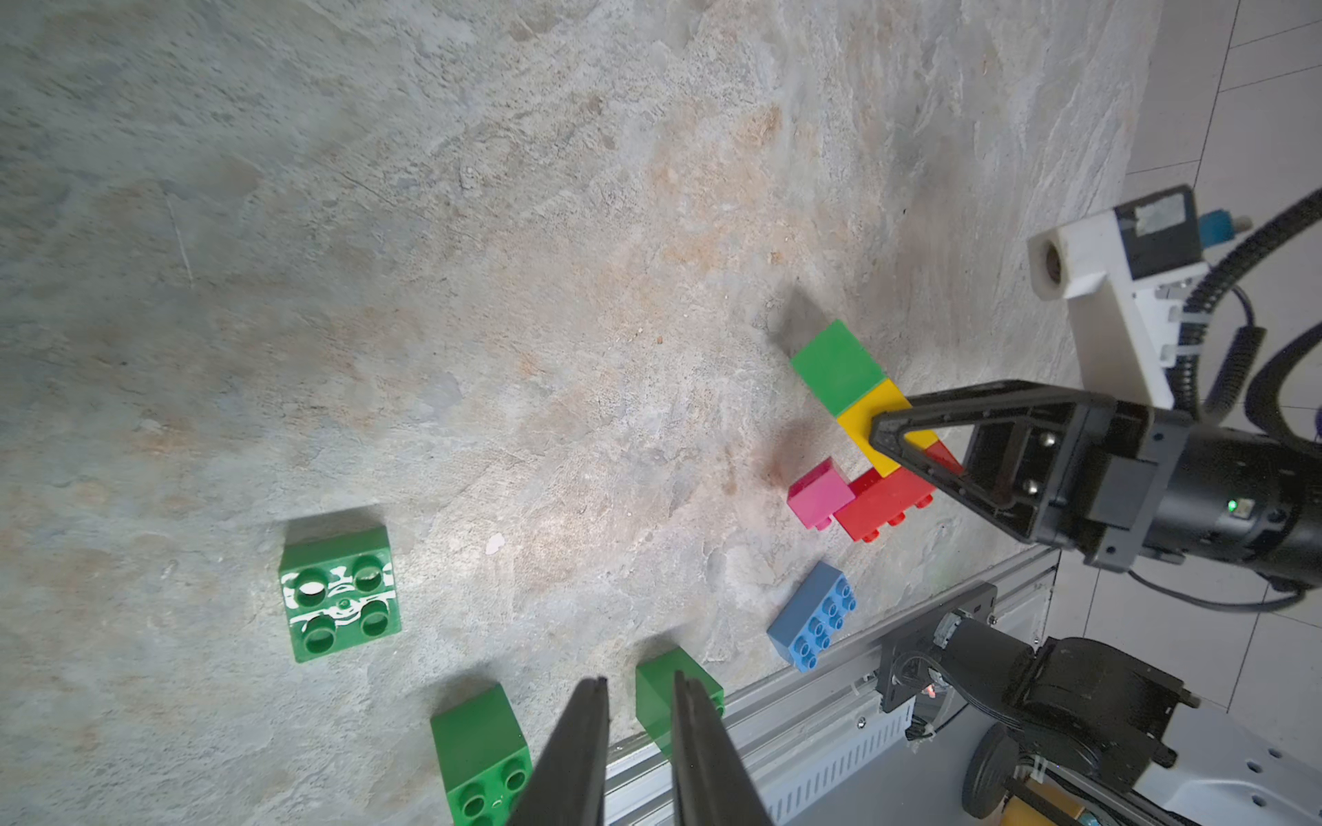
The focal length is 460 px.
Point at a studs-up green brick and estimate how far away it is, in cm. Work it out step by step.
Pixel: (337, 575)
Opposite edges: (329, 539), (351, 646)
Apparent size = √((351 − 329)² + (646 − 539)²) = 109 px
Actual size ≈ 3.6 cm
Depth = focal length × actual size / apparent size = 460 × 3.6 / 109 = 15.2 cm
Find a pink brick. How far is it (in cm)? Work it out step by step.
Pixel: (819, 494)
Opposite edges: (797, 515), (844, 479)
Apparent size = √((844 − 797)² + (515 − 479)²) = 59 px
Actual size ≈ 3.3 cm
Depth = focal length × actual size / apparent size = 460 × 3.3 / 59 = 25.7 cm
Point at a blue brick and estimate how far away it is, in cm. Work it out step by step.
Pixel: (801, 632)
Opposite edges: (783, 658), (844, 577)
Apparent size = √((844 − 783)² + (658 − 577)²) = 101 px
Actual size ≈ 6.8 cm
Depth = focal length × actual size / apparent size = 460 × 6.8 / 101 = 31.0 cm
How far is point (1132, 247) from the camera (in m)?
0.202
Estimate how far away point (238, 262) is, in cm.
13.8
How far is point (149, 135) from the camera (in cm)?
12.4
